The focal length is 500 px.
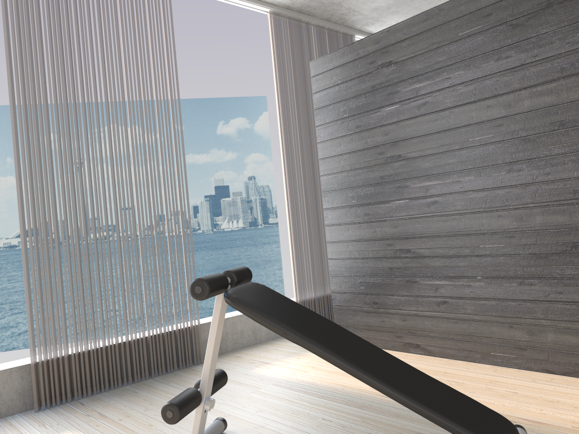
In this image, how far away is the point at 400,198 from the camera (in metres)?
3.29

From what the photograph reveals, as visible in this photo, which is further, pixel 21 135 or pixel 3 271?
pixel 3 271

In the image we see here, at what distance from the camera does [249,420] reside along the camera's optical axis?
2396mm

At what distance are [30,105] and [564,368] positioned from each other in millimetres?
3282

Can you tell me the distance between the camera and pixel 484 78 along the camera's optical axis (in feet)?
9.27

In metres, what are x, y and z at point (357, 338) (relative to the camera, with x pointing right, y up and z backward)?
(0.27, -0.48, -1.97)

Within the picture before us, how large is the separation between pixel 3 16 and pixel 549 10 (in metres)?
2.96

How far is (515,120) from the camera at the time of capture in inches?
107

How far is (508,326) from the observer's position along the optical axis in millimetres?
2802

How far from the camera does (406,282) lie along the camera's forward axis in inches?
129

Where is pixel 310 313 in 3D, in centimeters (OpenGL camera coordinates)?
(8, -39, -201)

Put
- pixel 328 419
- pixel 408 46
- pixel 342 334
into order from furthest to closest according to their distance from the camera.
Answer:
1. pixel 408 46
2. pixel 328 419
3. pixel 342 334

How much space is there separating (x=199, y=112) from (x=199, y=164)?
134 inches

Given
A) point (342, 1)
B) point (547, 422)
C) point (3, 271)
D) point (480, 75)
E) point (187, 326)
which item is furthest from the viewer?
point (3, 271)

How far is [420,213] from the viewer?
125 inches

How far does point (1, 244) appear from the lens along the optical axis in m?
29.9

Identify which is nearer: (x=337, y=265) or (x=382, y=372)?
(x=382, y=372)

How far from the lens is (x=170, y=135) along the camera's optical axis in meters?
3.50

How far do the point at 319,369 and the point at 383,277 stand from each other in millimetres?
766

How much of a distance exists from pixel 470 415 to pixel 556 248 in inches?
50.1

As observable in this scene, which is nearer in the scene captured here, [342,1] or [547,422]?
[547,422]

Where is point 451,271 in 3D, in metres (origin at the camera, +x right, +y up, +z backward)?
(0.98, -0.33, -3.04)

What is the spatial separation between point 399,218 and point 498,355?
101 centimetres
